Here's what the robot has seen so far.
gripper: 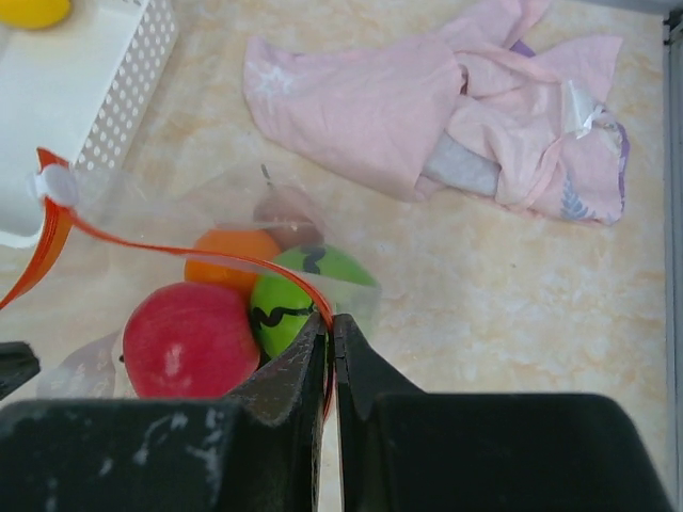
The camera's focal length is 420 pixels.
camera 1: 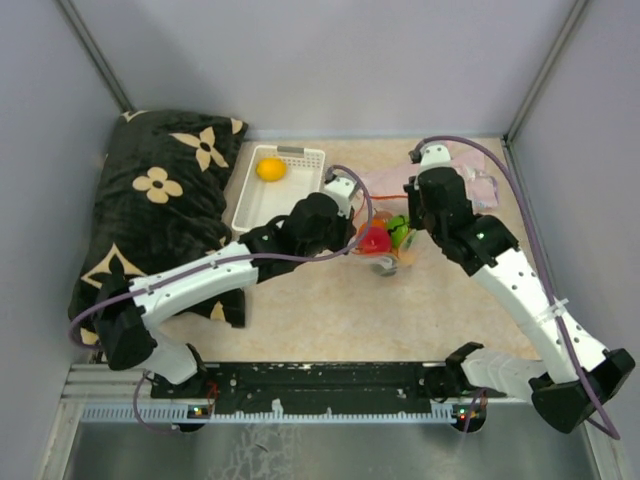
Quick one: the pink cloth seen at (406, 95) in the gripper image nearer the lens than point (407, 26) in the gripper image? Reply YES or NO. YES
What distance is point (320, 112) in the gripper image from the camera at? Close to 40.2 centimetres.
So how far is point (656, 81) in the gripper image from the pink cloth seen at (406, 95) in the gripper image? About 33.9 centimetres apart.
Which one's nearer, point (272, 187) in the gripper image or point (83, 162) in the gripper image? It looks like point (83, 162) in the gripper image is nearer.
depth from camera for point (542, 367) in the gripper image It's about 41.9 centimetres away.
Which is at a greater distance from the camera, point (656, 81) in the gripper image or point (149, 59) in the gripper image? Point (656, 81) in the gripper image sits farther back.
